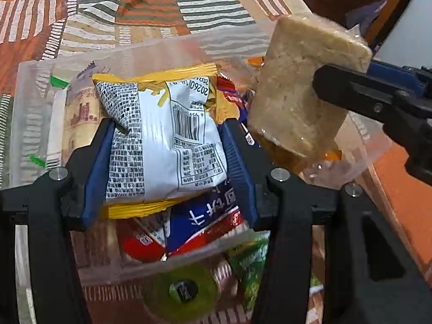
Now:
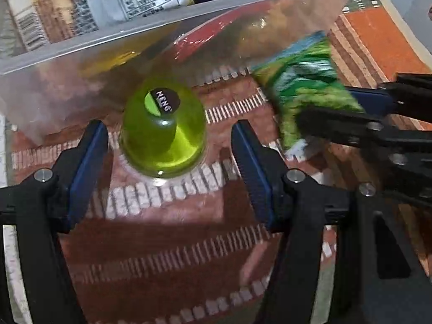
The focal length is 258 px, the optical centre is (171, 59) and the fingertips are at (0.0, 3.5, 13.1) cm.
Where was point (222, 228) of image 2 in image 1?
out of view
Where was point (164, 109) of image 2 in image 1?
[185, 298]
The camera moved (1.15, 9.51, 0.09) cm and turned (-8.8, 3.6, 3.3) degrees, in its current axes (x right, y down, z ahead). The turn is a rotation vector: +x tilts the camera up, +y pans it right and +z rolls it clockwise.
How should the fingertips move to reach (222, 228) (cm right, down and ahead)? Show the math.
Same point in image 1: out of view, so can't triangulate
Estimated depth ~ 11.3 cm
Right of the camera ~ 2.7 cm
Down from the camera ~ 8.9 cm
From the fingertips = (right, down, depth) - fingertips = (2.7, 8.9, 11.3) - (0.0, 3.5, 13.1) = (2.7, 5.4, -1.8) cm
Between the fingers? no
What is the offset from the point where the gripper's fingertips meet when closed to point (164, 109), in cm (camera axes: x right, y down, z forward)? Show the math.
Same point in image 1: (185, 298)
Lens distortion: too large to triangulate
Estimated depth ~ 11.8 cm
Right of the camera = (x - centre x) * depth / focal length = (164 - 171) * 11.8 / 258 = -0.3 cm
Down from the camera = (y - centre y) * depth / focal length = (109 - 59) * 11.8 / 258 = 2.3 cm
From the fingertips = (right, down, depth) - fingertips = (-0.3, 2.3, 11.8) - (0.0, 3.5, 13.1) = (-0.3, -1.2, -1.3) cm
Between the fingers? maybe
